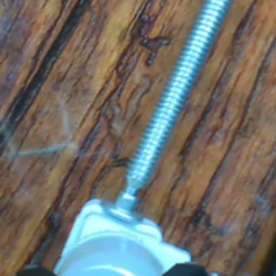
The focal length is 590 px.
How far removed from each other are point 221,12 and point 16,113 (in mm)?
126

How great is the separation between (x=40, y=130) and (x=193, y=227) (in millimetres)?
101

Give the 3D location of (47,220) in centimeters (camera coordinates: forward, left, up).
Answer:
(33.2, 5.1, -4.6)

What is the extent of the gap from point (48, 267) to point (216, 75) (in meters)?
0.143

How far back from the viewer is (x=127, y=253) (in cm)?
22.6

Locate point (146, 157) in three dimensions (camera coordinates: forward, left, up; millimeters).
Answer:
(310, -5, -10)

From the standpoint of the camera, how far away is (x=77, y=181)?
33.2cm

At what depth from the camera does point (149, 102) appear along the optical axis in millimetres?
331

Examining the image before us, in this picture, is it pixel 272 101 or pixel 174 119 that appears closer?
pixel 174 119

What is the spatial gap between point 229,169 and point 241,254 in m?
0.047

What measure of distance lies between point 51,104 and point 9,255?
0.288ft

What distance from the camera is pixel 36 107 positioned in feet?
1.086

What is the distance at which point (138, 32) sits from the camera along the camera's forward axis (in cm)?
33.1

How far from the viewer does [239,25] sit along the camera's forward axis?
0.331 metres

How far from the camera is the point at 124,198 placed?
1.027ft

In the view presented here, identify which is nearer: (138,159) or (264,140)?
(138,159)

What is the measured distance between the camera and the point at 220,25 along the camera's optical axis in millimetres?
311

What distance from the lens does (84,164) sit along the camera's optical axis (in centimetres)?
33.2

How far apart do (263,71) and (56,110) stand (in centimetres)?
11.8

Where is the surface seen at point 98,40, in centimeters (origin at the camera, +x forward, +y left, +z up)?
(33.0, 2.2, 5.5)
